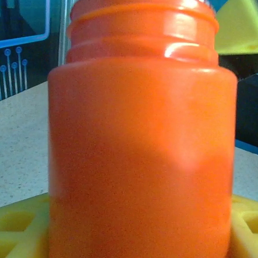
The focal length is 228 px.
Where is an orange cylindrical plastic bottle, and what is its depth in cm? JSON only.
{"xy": [142, 153], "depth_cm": 4.8}
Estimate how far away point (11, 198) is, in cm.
37.0
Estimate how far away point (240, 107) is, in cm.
65.9
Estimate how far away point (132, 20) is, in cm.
5.2
